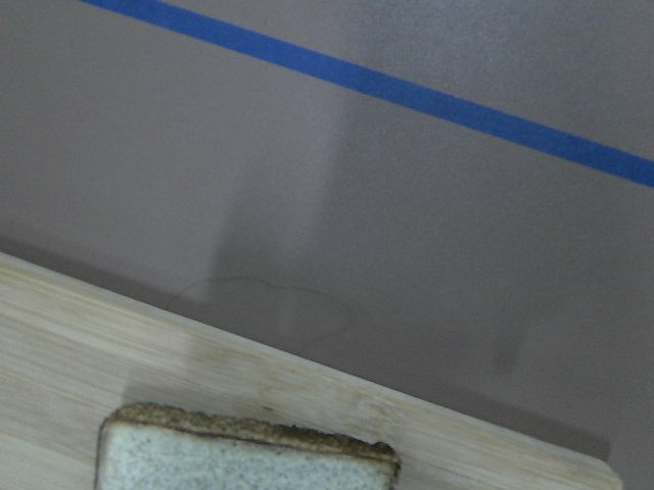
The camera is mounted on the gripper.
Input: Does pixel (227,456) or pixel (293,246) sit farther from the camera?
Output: My answer is pixel (293,246).
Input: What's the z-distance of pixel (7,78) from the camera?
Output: 20.5 cm, roughly.
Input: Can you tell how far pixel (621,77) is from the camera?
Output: I'd estimate 19.1 cm.
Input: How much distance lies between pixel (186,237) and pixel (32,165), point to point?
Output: It comes to 7.5 cm.
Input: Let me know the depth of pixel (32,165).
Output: Roughly 20.5 cm from the viewpoint.
